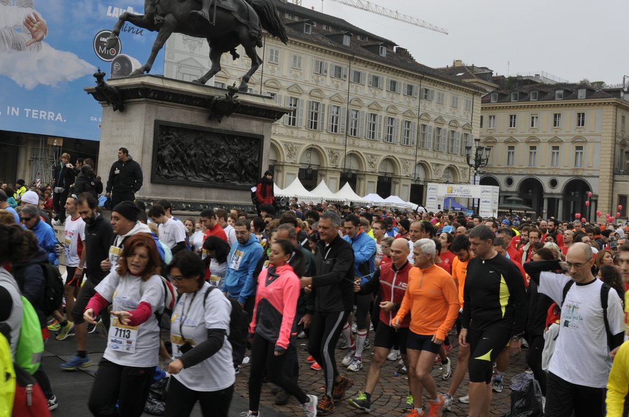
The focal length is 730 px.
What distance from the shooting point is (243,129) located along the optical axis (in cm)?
1543

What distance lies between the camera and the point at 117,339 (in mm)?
5247

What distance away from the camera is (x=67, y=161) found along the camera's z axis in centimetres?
1506

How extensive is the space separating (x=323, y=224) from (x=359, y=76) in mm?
51696

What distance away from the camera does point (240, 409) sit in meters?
7.42

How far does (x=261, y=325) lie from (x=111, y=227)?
225cm

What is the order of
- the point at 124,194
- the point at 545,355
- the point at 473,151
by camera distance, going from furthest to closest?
the point at 473,151
the point at 124,194
the point at 545,355

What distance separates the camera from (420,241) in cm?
737

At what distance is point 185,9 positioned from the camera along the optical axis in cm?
1385

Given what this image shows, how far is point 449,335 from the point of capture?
1299 centimetres

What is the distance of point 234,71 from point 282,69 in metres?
4.00

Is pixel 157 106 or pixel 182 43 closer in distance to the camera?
pixel 157 106

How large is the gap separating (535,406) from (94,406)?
450 cm

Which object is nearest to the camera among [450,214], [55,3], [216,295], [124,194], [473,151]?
[216,295]

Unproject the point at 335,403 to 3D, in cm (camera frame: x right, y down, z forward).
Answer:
(22, 210, 801)

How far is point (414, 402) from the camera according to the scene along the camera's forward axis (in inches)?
295

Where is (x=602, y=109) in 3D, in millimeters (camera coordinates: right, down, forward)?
(28316, -9802, 71915)

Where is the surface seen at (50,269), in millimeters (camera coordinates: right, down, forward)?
(-2099, 486, 5829)

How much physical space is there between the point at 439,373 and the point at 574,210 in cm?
6902

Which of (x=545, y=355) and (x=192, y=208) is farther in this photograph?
(x=192, y=208)

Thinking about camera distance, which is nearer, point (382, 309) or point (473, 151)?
point (382, 309)

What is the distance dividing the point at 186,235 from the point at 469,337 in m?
6.01

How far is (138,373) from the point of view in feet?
17.2
